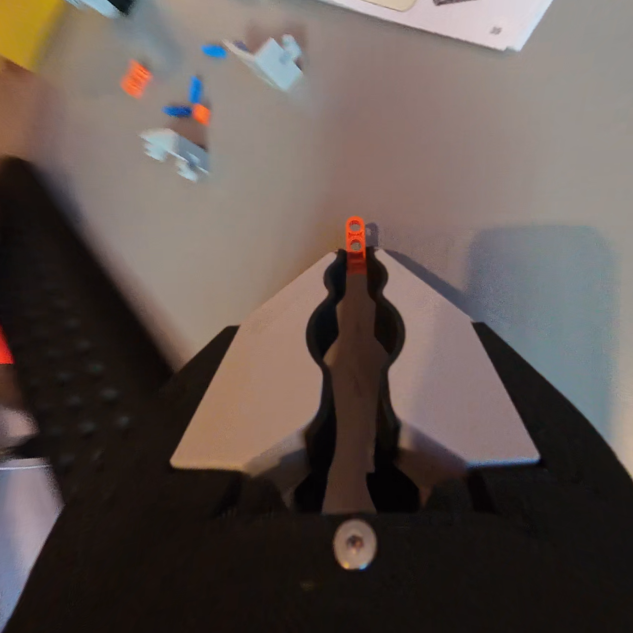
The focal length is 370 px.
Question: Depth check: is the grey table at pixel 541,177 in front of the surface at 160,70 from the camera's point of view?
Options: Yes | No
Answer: Yes

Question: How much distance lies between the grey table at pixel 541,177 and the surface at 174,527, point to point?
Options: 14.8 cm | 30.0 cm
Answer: 14.8 cm

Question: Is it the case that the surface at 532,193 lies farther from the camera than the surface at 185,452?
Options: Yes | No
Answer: Yes

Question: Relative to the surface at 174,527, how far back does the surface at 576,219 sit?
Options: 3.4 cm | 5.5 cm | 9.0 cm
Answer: 5.5 cm

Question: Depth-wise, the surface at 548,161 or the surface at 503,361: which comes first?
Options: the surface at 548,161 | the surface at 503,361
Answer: the surface at 503,361

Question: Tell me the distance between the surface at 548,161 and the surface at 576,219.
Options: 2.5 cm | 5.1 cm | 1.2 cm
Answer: 2.5 cm

